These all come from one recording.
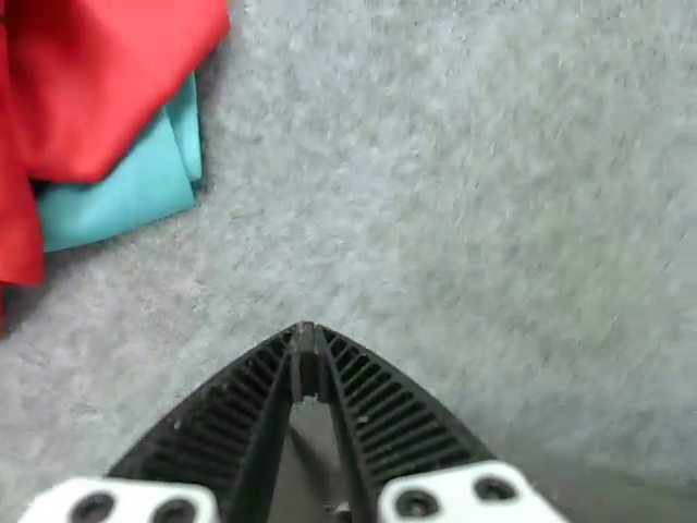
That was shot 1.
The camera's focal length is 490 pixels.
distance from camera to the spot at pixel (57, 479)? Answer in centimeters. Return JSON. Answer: {"value_cm": 20}
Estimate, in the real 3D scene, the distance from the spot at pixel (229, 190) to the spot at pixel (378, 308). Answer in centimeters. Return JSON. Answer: {"value_cm": 8}
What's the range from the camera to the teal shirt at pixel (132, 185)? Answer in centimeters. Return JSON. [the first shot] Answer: {"value_cm": 17}
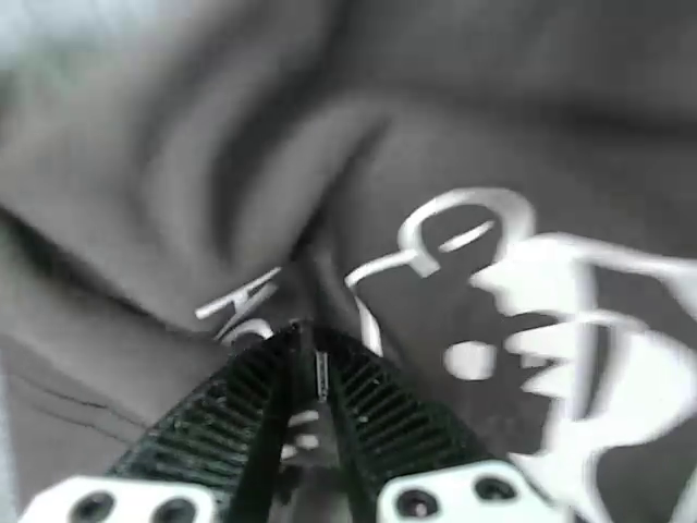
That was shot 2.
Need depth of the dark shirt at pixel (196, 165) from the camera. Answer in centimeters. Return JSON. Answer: {"value_cm": 12}
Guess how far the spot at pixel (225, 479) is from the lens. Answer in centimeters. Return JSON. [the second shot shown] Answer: {"value_cm": 8}
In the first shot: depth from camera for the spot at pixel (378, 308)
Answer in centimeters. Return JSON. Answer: {"value_cm": 20}
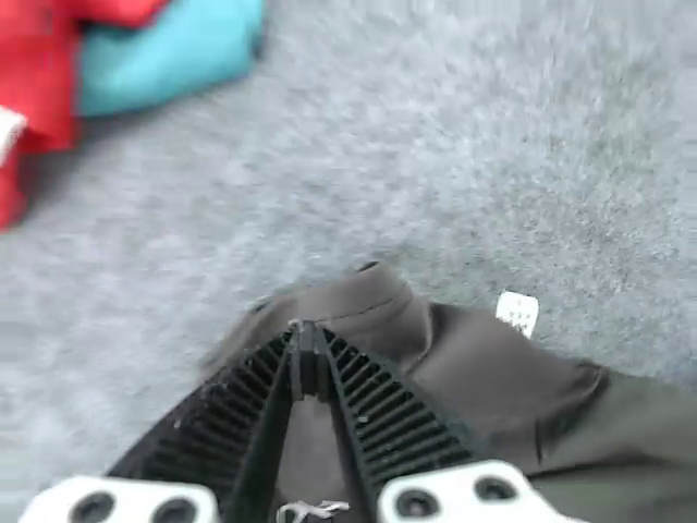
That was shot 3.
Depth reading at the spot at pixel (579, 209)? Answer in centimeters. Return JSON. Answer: {"value_cm": 19}
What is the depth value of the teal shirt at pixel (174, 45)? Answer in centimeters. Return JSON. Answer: {"value_cm": 15}
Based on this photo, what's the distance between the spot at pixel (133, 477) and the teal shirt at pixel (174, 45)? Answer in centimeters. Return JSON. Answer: {"value_cm": 12}
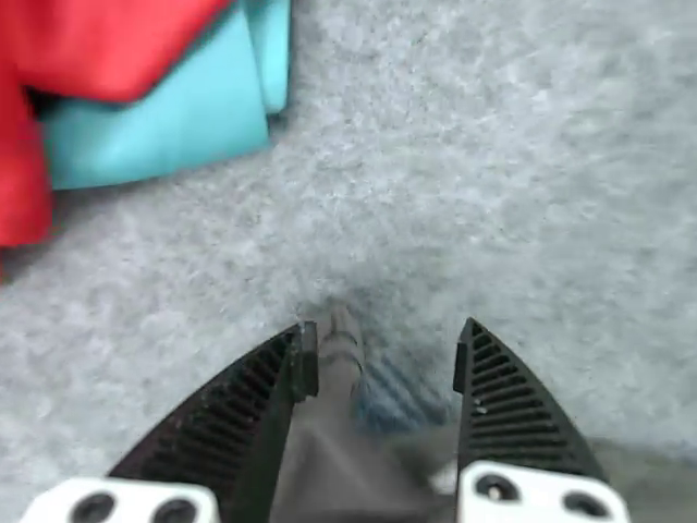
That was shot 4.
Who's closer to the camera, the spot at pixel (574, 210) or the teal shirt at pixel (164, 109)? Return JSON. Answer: {"value": "teal shirt at pixel (164, 109)"}
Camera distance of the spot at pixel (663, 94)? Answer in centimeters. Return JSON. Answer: {"value_cm": 13}
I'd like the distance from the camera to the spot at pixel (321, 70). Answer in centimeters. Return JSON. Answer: {"value_cm": 12}
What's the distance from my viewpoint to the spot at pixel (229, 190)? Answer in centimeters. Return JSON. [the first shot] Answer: {"value_cm": 19}
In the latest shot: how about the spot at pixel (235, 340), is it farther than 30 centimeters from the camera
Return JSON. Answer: {"value": false}
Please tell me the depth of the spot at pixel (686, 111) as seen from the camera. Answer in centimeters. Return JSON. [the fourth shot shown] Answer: {"value_cm": 13}
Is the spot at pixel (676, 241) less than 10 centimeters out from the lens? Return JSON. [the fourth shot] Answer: {"value": false}
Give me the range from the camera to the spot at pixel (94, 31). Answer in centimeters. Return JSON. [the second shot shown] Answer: {"value_cm": 11}
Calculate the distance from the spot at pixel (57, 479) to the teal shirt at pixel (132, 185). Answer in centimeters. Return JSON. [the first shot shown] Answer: {"value_cm": 13}
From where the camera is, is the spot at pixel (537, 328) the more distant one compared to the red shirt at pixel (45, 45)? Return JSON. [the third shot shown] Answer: {"value": true}
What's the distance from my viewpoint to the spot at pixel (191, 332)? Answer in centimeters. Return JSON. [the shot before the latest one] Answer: {"value_cm": 18}
